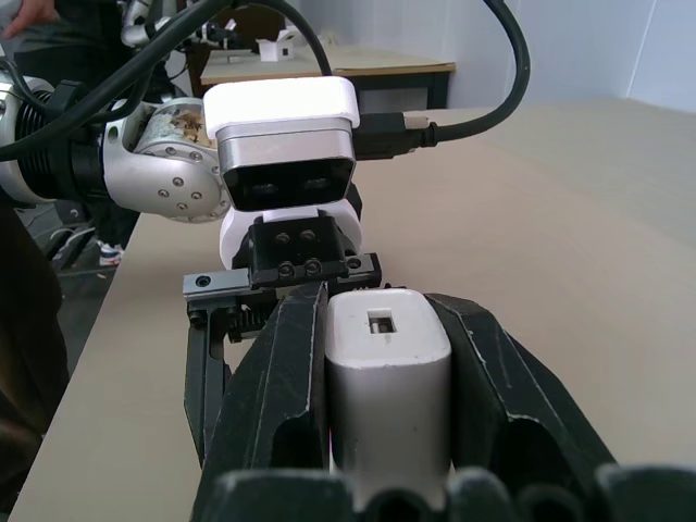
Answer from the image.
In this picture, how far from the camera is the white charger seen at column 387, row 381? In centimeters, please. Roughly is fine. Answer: That's 7 cm.
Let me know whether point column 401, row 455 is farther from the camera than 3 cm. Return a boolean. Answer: true
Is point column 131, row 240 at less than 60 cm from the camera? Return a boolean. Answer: true
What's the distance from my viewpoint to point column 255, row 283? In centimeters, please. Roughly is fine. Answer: Depth: 16 cm.
